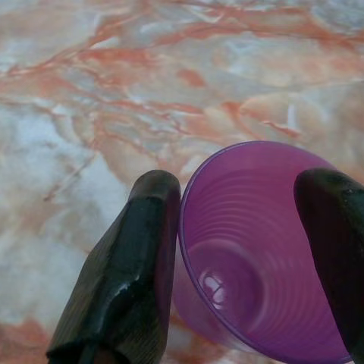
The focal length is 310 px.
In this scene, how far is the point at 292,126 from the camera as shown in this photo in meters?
0.25

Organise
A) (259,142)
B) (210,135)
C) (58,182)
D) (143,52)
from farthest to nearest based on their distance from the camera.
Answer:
1. (143,52)
2. (210,135)
3. (58,182)
4. (259,142)

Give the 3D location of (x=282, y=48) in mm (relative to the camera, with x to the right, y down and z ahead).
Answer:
(106, -142, 317)

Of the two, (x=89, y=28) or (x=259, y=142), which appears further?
(x=89, y=28)

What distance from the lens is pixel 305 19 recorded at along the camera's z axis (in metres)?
0.36

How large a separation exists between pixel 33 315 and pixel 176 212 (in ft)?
0.35

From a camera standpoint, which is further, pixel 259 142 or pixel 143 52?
pixel 143 52

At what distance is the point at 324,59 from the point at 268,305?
0.28m

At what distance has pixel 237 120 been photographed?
9.63 inches

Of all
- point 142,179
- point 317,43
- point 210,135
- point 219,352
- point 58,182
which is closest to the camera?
point 142,179

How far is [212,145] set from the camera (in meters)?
0.23

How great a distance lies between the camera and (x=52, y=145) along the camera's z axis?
20.1 centimetres

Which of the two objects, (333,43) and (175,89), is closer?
(175,89)

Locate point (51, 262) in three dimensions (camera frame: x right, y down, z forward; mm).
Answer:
(-69, 43, 162)

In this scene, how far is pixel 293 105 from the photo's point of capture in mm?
268

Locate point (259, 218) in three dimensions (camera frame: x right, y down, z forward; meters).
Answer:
(0.038, 0.018, 0.149)

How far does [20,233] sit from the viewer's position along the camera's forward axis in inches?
6.60

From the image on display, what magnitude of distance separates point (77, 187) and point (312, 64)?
265 mm

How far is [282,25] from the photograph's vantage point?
13.54 inches

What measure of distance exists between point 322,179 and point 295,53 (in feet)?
0.91

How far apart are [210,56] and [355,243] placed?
0.26 metres

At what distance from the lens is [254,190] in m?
0.14

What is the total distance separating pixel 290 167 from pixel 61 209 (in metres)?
0.13
